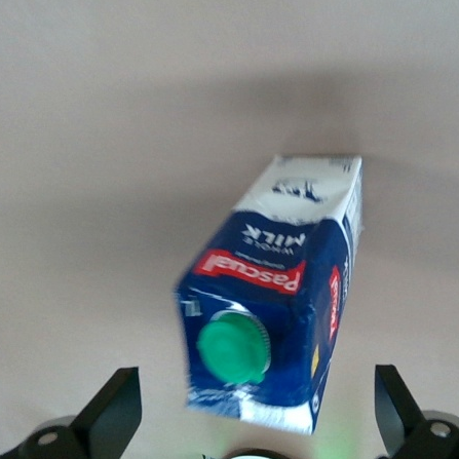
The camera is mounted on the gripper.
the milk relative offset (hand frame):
Right by 0.008 metres, then up by 0.022 metres, then forward by 0.007 metres.
